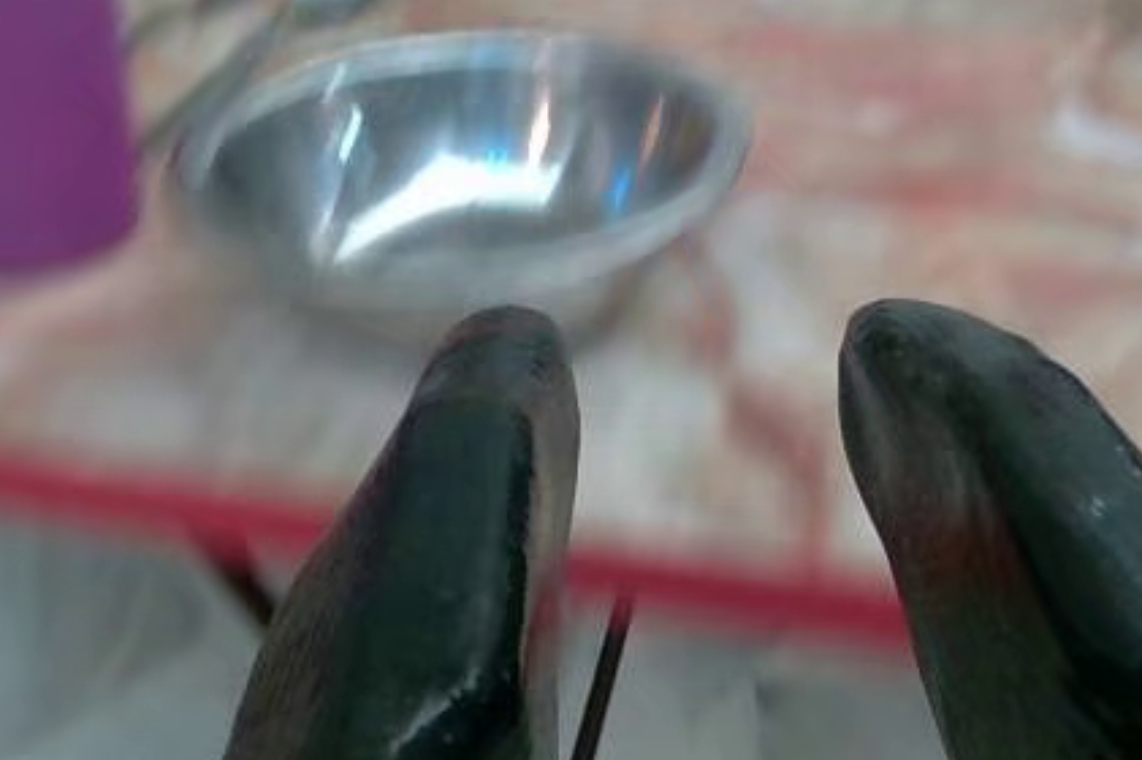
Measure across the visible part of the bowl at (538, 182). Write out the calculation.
Actual size ≈ 11.7 cm
Opposite edges: (181, 195), (739, 175)
Size in pixels = √((739 − 181)² + (195 − 175)²) = 558 px
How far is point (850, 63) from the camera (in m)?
0.395
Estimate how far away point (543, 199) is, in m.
0.278
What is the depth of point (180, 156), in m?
0.242
